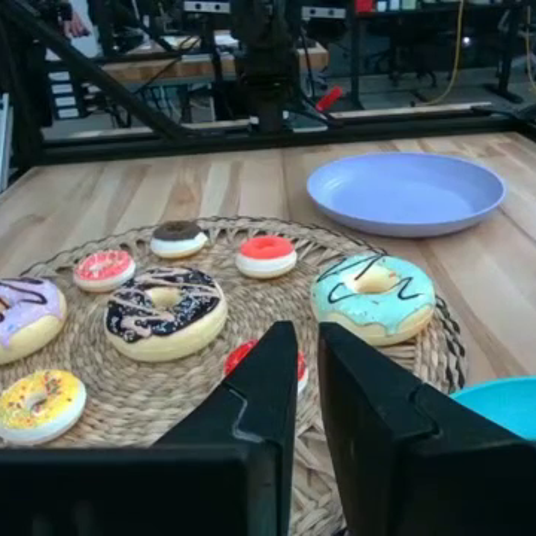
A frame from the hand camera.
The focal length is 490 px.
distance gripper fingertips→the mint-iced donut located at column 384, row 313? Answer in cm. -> My estimate: 20.1 centimeters.
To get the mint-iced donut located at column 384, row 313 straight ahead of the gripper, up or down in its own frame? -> Shift down.
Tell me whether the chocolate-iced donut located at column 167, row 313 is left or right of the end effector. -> The answer is left.
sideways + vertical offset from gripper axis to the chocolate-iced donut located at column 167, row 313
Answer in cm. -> Move 7.5 centimeters left and 8.1 centimeters down.
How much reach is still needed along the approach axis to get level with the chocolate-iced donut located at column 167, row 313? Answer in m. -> About 0.182 meters.
